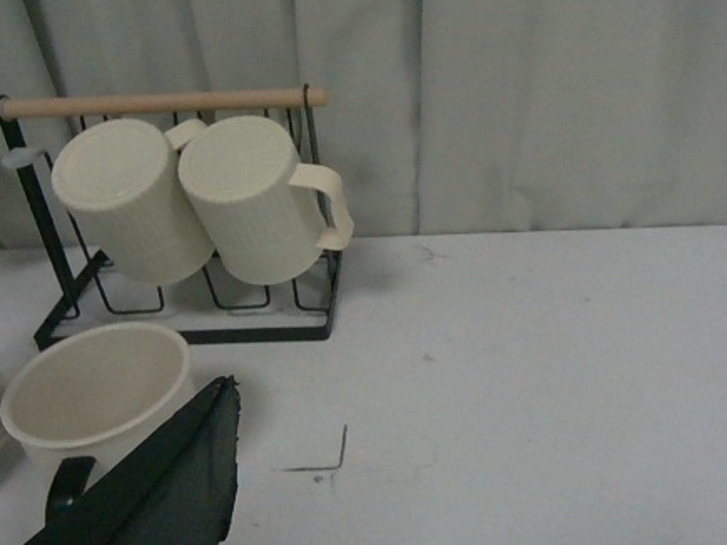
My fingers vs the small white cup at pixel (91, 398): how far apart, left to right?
left: 21.0 centimeters
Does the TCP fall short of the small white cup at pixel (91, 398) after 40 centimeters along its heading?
no
